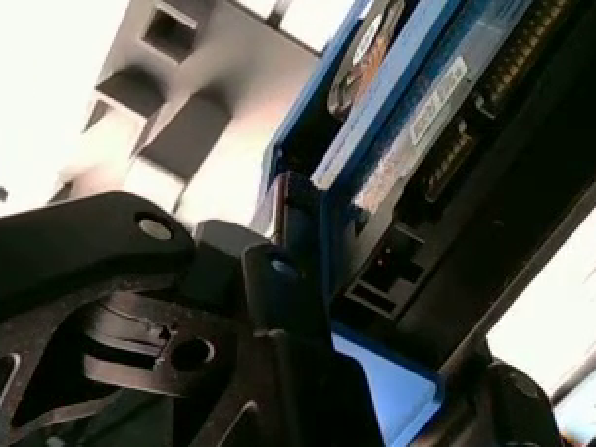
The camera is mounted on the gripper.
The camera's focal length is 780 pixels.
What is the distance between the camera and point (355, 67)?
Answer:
About 0.191 m
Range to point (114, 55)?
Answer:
About 0.522 m
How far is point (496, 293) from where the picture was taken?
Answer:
About 0.125 m
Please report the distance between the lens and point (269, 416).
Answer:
About 0.087 m
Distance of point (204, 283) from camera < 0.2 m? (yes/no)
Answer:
Yes
